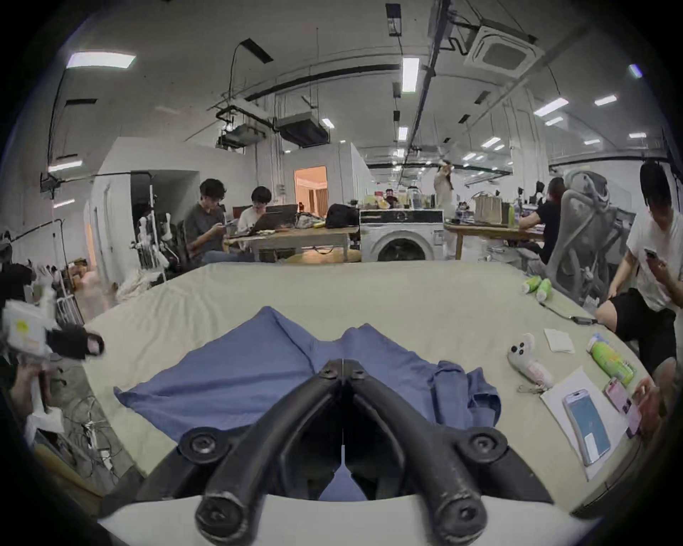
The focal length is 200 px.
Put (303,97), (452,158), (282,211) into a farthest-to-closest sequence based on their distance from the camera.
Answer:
(452,158) → (303,97) → (282,211)

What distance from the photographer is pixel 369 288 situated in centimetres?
72.5

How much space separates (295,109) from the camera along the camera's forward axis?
547.5cm

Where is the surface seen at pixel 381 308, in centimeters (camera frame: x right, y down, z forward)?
(11.5, 10.2, 56.9)

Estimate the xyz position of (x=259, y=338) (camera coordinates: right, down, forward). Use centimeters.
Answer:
(-19.0, 15.0, 42.8)

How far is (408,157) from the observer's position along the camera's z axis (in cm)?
708.6

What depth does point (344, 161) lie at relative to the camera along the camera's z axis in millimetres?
5721

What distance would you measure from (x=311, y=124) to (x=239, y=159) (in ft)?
8.040

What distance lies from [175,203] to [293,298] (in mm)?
5808

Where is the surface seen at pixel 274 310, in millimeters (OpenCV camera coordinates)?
(-184, 102, 530)

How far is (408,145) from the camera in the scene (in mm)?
6865

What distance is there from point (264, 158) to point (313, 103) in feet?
9.716

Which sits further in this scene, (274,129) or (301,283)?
(274,129)

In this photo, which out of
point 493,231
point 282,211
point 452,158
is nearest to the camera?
point 493,231

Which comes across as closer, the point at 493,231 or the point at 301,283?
the point at 301,283

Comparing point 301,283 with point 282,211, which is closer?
point 301,283

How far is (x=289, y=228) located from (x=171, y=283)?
3.016 ft

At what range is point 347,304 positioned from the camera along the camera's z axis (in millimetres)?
615

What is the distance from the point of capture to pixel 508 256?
3057 millimetres

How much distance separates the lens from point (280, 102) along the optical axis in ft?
15.603

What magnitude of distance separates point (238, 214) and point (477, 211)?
17.768ft

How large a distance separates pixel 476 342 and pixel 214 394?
0.532m

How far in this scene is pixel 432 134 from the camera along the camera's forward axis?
6431mm
